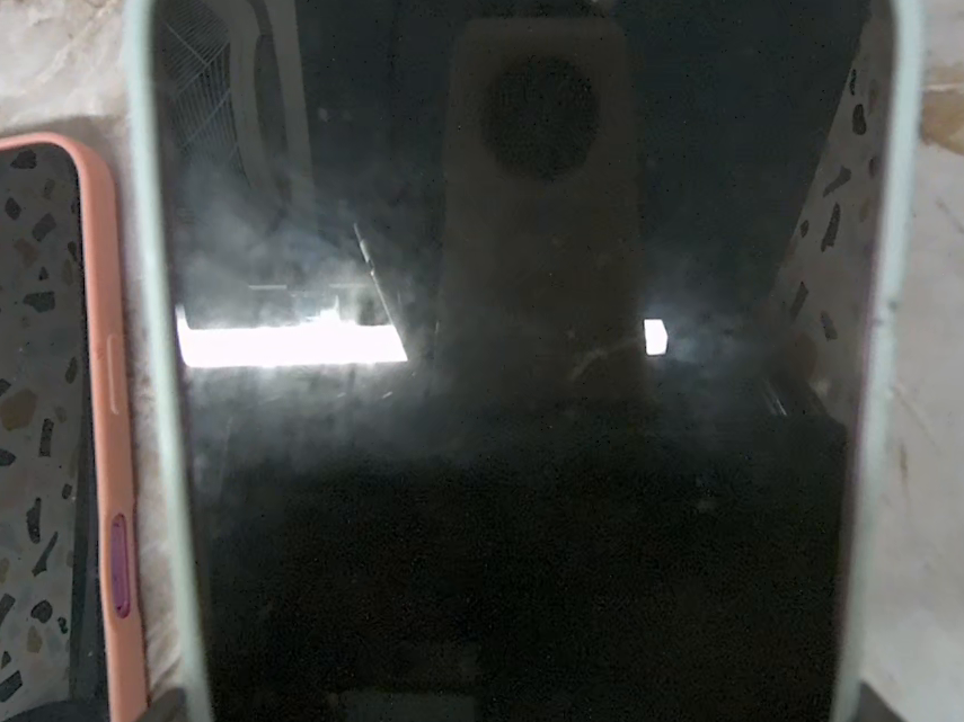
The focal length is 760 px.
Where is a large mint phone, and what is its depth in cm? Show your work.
Position in the image: (525, 121)
Endpoints: (157, 423), (885, 423)
Size in the image = 885 - 157 = 728 px
Real size: about 7.7 cm
Distance = focal length * real size / size in the image = 760 * 7.7 / 728 = 8.0 cm
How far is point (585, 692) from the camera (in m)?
0.085
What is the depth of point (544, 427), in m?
0.081
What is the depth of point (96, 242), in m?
0.178
